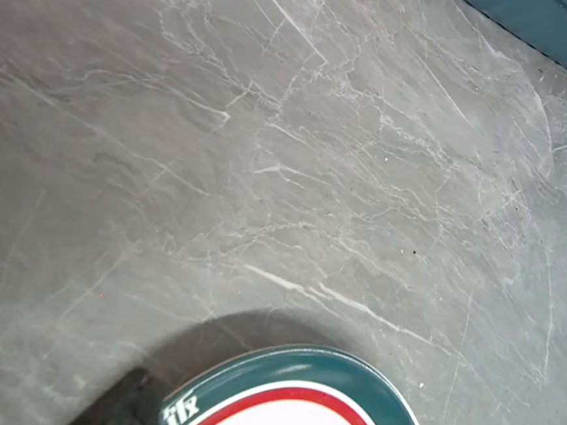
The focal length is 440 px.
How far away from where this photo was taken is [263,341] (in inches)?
8.53

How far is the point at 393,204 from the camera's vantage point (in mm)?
259

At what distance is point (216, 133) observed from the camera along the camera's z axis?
21.2 cm

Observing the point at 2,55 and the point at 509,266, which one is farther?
the point at 509,266

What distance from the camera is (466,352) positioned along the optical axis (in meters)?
0.28

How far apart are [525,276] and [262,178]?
0.726ft

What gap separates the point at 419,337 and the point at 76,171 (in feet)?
0.63

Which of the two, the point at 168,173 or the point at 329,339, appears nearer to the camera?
the point at 168,173

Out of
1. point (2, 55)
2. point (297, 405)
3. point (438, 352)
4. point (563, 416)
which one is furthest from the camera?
point (563, 416)

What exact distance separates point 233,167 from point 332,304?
3.26 inches

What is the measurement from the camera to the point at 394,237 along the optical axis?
0.26 meters

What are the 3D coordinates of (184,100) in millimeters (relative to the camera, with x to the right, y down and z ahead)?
(-43, -49, 207)

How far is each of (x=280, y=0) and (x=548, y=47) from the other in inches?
10.20

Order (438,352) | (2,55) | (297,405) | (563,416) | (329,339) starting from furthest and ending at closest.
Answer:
(563,416), (438,352), (329,339), (297,405), (2,55)

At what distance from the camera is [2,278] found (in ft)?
0.57

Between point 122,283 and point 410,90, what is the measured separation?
19.4 centimetres

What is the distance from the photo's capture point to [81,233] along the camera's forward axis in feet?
0.61

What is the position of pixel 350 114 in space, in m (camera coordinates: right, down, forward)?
(0.039, -0.054, 0.250)

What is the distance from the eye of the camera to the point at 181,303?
201mm

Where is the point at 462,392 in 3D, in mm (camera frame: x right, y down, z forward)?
(111, 102, 270)

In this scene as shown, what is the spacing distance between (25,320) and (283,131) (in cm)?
12.3

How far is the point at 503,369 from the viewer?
0.951ft
